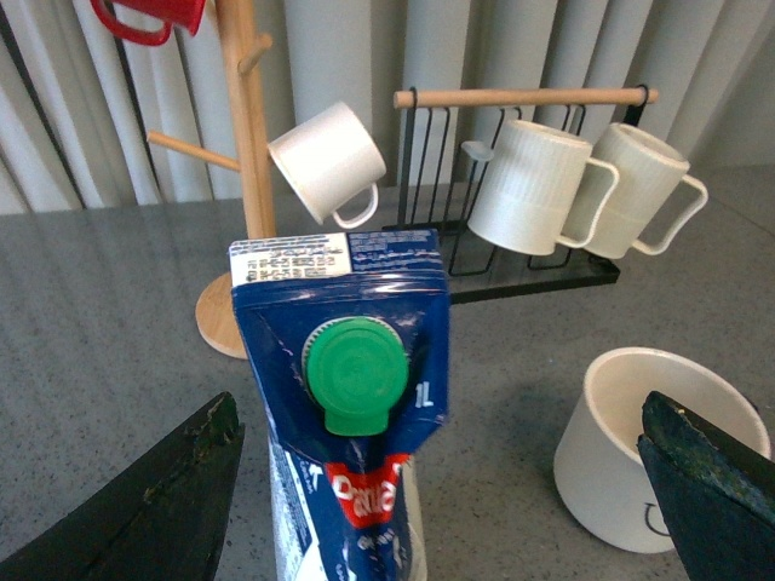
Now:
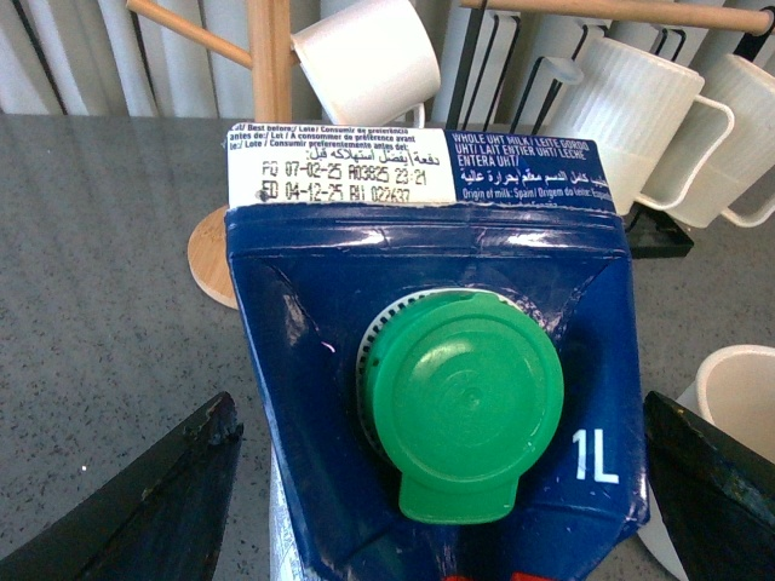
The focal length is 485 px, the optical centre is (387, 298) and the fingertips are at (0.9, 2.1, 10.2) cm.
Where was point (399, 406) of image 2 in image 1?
[321, 377]
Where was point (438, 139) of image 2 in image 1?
[342, 239]
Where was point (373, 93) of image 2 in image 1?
[332, 183]
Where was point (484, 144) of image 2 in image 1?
[368, 238]
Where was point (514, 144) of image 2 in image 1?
[385, 237]
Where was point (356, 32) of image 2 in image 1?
[315, 140]
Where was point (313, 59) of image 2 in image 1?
[284, 162]
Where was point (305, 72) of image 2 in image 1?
[280, 170]
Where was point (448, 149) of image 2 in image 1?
[347, 243]
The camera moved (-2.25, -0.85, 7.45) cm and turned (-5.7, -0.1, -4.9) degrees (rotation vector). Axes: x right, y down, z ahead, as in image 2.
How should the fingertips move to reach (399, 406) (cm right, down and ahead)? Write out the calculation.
In image 1: (321, 377)
Lens distortion: small
Corrected for the turn = (321, 377) rotated by (5.7, 0.1, 4.9) degrees = (318, 322)
Disparity in y = 322 - 406 = -84 px
Pixels from centre = 322 - 298 = 24 px
Depth = (focal length * move down - pixels from centre * move ahead) / disparity = (485 * (-0.85) - 24 * 7.45) / (-84) = (-412.25 - 178.8) / (-84) = -591.05 / (-84) = 7.0 cm
Right of the camera = (x - centre x) * depth / focal length = (399 - 387) * 7.0 / 485 = 0.2 cm
Down from the camera = (y - centre y) * depth / focal length = (406 - 298) * 7.0 / 485 = 1.6 cm
Offset = (right, down, depth) - fingertips = (0.2, 1.6, 7.0) - (0.9, 2.1, 10.2) = (-0.7, -0.5, -3.2) cm
Would the fingertips close on that exact spot? no
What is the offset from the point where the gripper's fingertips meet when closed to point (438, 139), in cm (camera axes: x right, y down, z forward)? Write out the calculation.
In image 1: (342, 239)
Lens distortion: small
Corrected for the turn = (342, 239) rotated by (5.7, 0.1, 4.9) degrees = (349, 186)
Disparity in x = 349 - 438 = -89 px
Pixels from centre = 349 - 387 = -38 px
Depth = (focal length * move right - pixels from centre * move ahead) / disparity = (485 * (-2.25) - (-38) * 7.45) / (-89) = (-1091.25 - (-283.1)) / (-89) = -808.15 / (-89) = 9.1 cm
Right of the camera = (x - centre x) * depth / focal length = (438 - 387) * 9.1 / 485 = 1.0 cm
Down from the camera = (y - centre y) * depth / focal length = (139 - 298) * 9.1 / 485 = -3.0 cm
Offset = (right, down, depth) - fingertips = (1.0, -3.0, 9.1) - (0.9, 2.1, 10.2) = (0.1, -5.1, -1.1) cm
Would the fingertips close on that exact spot? no
